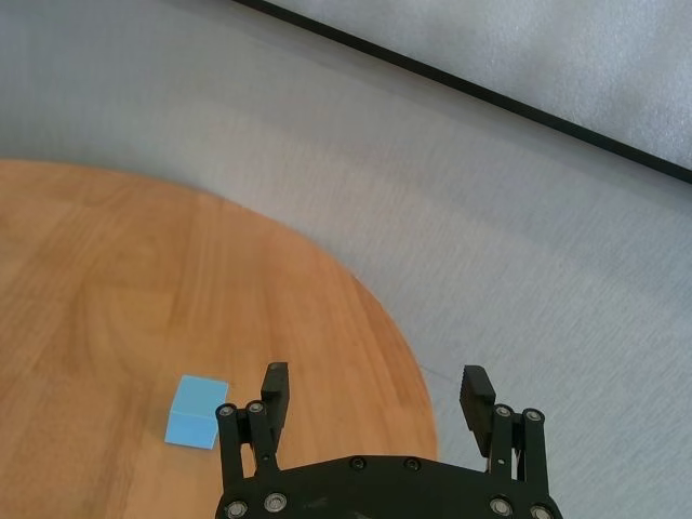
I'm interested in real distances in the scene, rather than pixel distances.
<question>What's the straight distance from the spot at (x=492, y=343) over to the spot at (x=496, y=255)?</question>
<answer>About 12.5 cm</answer>
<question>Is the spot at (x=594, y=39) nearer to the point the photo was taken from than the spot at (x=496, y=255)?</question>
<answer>Yes</answer>
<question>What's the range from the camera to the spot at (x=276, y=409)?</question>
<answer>About 14.7 cm</answer>
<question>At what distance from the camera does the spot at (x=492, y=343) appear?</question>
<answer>About 56.4 cm</answer>
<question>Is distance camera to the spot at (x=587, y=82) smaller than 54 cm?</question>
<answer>Yes</answer>
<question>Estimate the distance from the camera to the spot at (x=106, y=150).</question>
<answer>About 61.4 cm</answer>
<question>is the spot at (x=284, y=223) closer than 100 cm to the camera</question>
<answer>Yes</answer>
